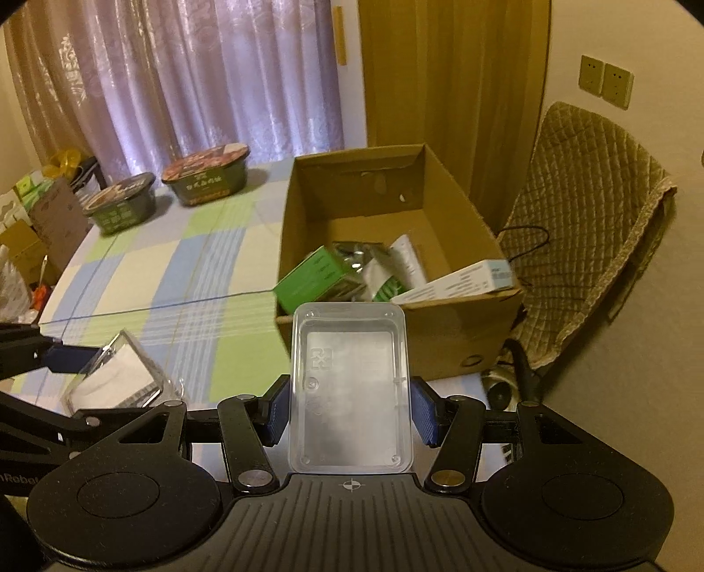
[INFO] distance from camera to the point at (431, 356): 310 millimeters
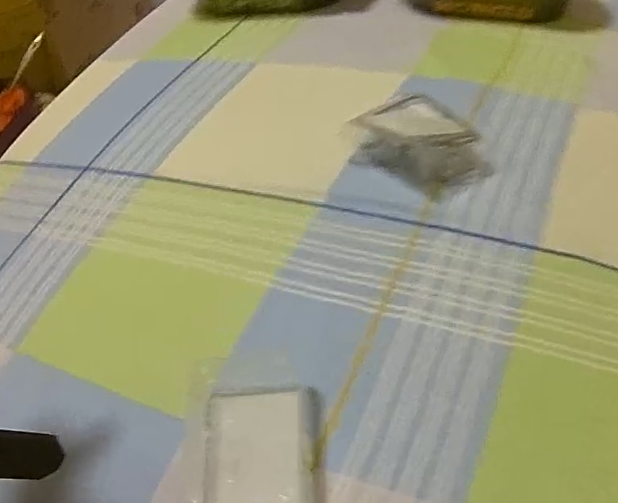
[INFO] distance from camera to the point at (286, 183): 427 millimeters
